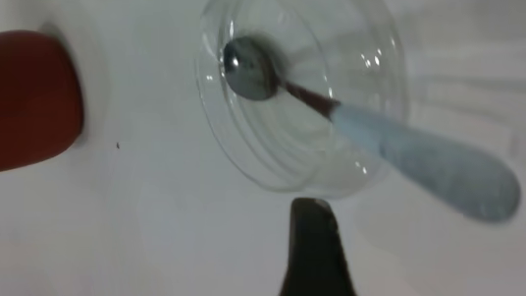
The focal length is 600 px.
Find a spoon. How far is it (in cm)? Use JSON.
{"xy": [472, 167], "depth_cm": 17.1}
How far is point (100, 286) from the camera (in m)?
0.459
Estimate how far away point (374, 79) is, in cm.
19.4
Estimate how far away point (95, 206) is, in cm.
43.1
